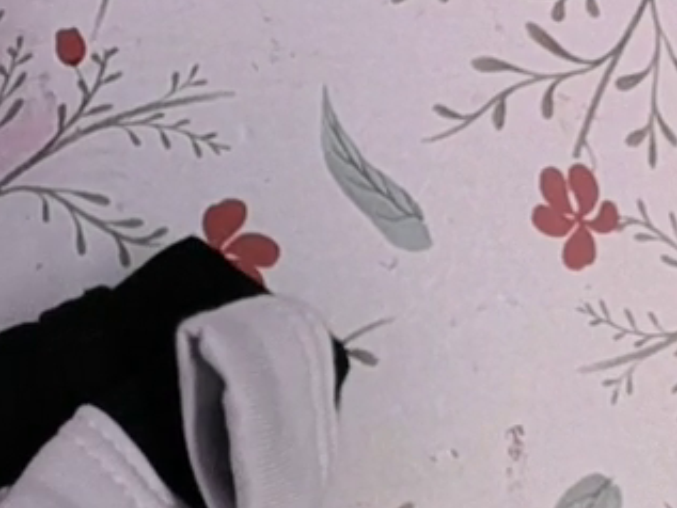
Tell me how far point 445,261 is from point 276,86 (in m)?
0.041

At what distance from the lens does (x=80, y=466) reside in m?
0.073

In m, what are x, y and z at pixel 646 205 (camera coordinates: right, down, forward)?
(0.059, -0.010, 0.131)

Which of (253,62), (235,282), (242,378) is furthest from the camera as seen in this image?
(253,62)

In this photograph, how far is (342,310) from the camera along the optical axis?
114mm

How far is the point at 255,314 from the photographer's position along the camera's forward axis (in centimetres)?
8.2

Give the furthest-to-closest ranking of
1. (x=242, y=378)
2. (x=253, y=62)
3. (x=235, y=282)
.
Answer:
(x=253, y=62), (x=235, y=282), (x=242, y=378)

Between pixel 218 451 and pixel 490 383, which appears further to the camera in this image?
pixel 490 383

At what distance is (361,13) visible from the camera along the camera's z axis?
13.1 cm

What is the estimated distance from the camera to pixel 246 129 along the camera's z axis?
12.0 centimetres

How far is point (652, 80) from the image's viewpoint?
0.140 m

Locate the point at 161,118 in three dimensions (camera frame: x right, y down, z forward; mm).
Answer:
(-29, -23, 118)

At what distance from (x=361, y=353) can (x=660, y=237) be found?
0.063m

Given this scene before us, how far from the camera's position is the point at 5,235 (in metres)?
0.108

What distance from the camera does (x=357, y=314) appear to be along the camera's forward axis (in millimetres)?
114

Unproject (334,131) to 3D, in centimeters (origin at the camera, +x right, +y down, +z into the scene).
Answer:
(-0.1, -2.1, 12.3)

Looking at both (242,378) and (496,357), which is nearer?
(242,378)

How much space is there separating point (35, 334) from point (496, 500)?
7.5 centimetres

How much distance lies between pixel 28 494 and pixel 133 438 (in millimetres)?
14

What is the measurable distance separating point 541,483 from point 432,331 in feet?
0.101

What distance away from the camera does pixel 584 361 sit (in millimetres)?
120

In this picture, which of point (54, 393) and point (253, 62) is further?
point (253, 62)
